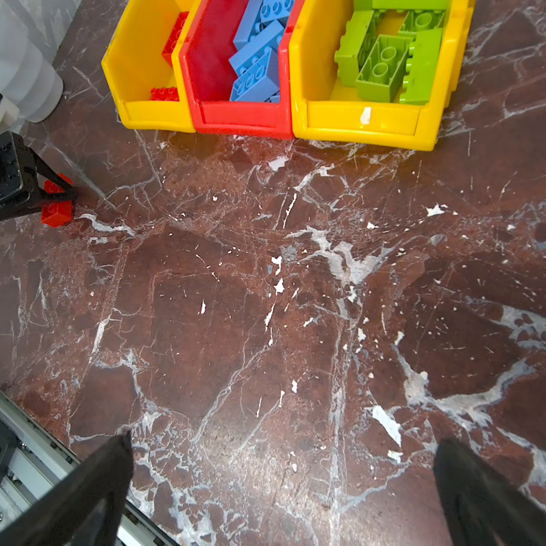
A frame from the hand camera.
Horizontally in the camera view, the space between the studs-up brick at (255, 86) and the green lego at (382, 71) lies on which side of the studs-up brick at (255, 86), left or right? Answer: Right.
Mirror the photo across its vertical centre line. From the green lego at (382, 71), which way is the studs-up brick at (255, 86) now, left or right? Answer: Right.
